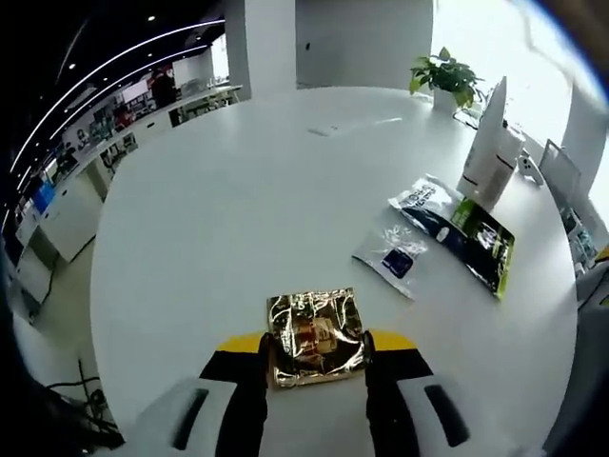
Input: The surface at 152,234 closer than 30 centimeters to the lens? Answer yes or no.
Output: yes
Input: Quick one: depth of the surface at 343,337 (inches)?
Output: around 4 inches
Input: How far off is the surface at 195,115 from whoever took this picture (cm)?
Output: around 245 centimeters
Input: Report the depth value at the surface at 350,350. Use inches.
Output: around 4 inches
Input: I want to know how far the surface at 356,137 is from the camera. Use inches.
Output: around 13 inches
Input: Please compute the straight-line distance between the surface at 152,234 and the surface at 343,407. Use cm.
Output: around 25 centimeters
